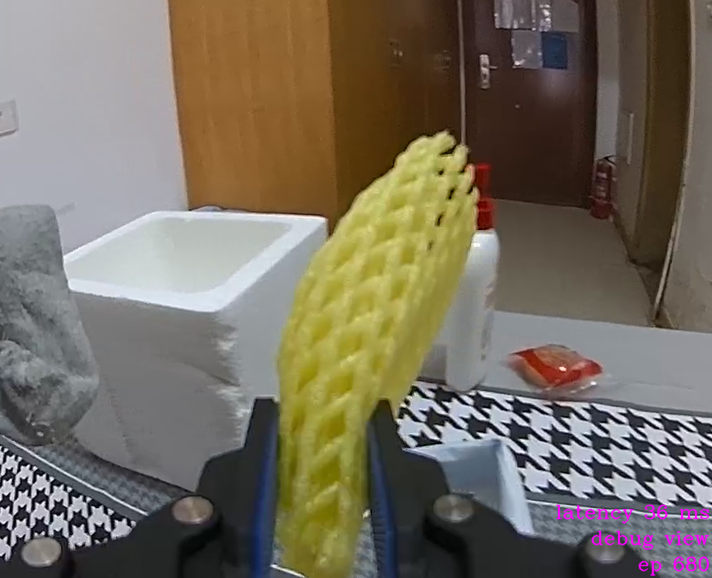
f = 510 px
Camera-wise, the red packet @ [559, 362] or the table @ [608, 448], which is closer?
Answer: table
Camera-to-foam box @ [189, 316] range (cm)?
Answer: 26.2
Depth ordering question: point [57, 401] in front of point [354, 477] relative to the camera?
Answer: no
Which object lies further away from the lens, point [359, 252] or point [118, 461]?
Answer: point [118, 461]
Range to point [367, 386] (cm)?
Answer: 10.7
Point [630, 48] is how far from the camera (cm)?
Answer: 263.6
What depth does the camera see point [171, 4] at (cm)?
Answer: 143.7
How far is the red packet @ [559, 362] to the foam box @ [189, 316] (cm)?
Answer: 33.6
